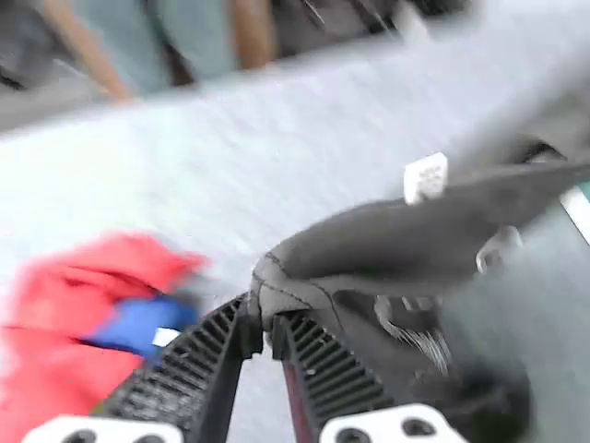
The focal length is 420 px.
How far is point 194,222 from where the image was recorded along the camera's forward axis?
16.81 inches

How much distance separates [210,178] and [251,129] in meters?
0.074

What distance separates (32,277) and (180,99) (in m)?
0.252

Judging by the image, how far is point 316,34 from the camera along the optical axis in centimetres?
152.0

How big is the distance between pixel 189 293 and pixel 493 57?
41.5 centimetres

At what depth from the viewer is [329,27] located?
1.524 metres

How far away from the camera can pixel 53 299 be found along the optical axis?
0.368m

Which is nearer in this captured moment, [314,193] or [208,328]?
[208,328]

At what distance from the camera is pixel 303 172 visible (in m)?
0.437

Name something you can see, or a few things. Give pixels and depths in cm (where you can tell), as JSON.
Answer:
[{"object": "desk", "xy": [231, 157], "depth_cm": 45.8}, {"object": "red shirt", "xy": [64, 315], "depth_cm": 36.0}, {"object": "small white label", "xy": [426, 178]}, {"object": "black shirt", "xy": [415, 250]}]

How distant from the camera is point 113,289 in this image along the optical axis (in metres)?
0.370

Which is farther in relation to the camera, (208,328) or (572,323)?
(572,323)

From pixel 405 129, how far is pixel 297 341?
379mm

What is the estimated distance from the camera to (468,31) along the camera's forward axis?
49.4 cm

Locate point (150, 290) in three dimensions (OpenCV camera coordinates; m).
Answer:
(-0.123, 0.066, 0.385)

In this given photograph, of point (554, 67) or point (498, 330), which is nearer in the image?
point (498, 330)

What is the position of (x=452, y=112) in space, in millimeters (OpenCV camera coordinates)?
(176, -111, 447)

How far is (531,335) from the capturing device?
1.116 feet
